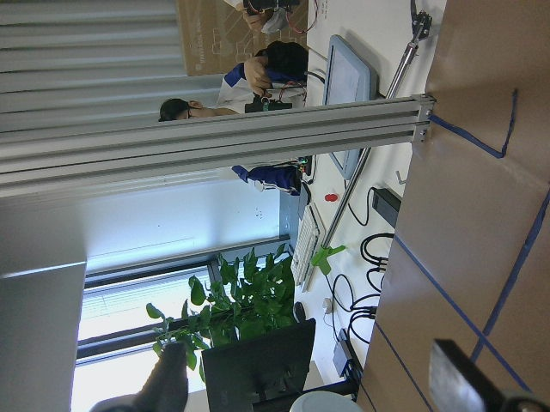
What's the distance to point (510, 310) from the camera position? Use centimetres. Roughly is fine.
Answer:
50
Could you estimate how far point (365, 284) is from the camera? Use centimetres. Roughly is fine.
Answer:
107
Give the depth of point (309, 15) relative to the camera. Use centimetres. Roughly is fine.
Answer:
114
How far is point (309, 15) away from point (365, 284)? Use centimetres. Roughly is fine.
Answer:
77
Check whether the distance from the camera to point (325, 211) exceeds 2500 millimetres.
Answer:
no
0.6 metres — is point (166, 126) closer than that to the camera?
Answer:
yes
